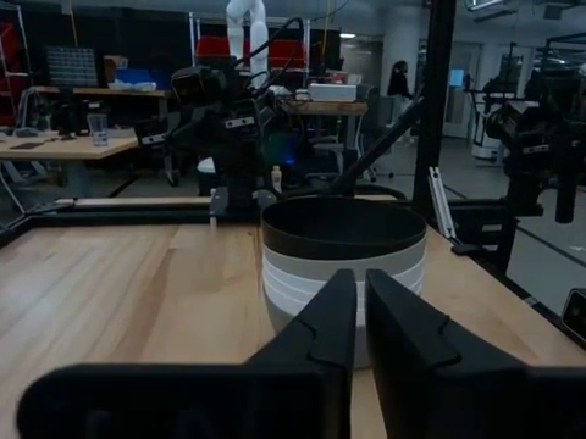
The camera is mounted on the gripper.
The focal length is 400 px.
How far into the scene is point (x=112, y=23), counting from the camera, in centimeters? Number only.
393.7
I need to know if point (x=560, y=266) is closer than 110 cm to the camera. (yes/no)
No.
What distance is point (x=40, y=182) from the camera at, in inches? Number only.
137.6
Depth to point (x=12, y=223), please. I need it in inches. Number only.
27.0
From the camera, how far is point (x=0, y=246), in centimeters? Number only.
63.1
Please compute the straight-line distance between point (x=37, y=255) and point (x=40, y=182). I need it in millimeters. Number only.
3388
